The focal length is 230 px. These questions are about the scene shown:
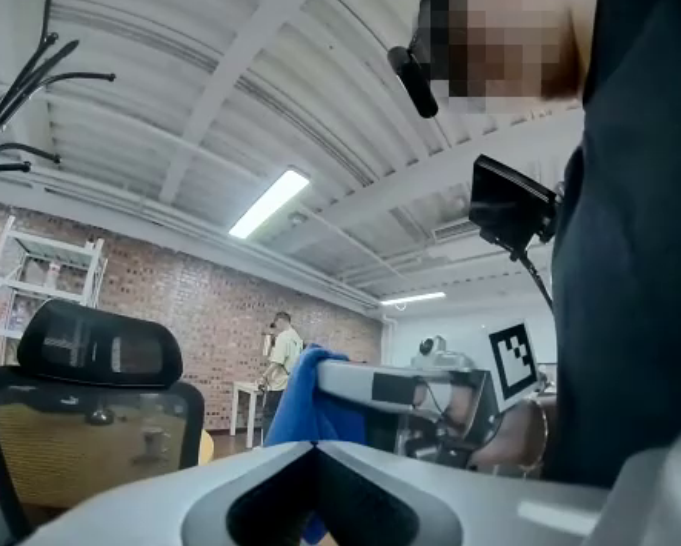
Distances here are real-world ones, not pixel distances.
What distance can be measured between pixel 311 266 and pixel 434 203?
213.2cm

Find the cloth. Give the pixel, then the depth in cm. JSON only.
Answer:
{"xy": [305, 386], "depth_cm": 14.2}

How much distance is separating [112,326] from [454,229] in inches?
124.58

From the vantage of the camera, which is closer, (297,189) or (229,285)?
(297,189)

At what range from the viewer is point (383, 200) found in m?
2.456

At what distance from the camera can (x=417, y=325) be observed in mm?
4744

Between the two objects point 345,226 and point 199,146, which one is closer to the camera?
point 199,146

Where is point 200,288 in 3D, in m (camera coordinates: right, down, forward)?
(-1.816, 0.143, 2.708)

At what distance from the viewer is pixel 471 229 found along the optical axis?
270.3 centimetres

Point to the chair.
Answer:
[94, 419]

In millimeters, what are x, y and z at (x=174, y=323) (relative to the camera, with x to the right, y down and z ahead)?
(-2012, 548, 2341)

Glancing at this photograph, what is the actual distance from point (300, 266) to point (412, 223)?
171.9 centimetres

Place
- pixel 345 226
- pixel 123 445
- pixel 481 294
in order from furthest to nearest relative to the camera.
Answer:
pixel 481 294, pixel 345 226, pixel 123 445

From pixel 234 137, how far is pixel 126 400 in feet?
7.445

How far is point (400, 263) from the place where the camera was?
3816 millimetres

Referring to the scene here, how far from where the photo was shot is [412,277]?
164.29 inches

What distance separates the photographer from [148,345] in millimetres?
409

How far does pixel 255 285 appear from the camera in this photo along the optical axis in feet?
10.976

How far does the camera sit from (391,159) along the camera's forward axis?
223.9 centimetres
